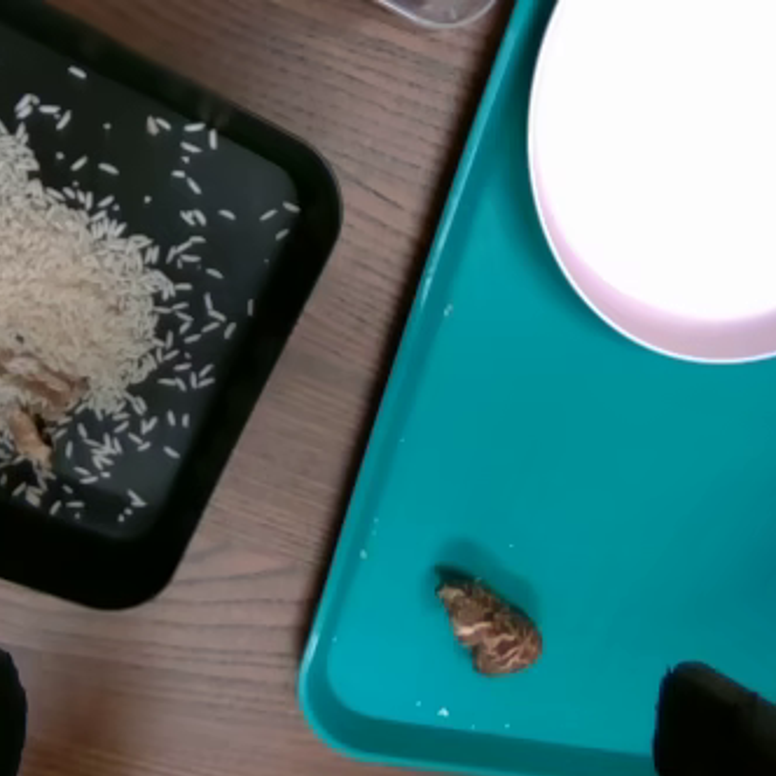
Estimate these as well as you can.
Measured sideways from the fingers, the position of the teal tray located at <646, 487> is 14.0 cm right.
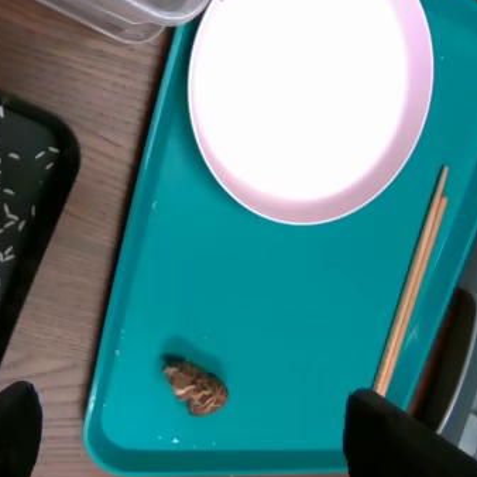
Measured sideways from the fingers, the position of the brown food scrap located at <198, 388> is 0.3 cm right.
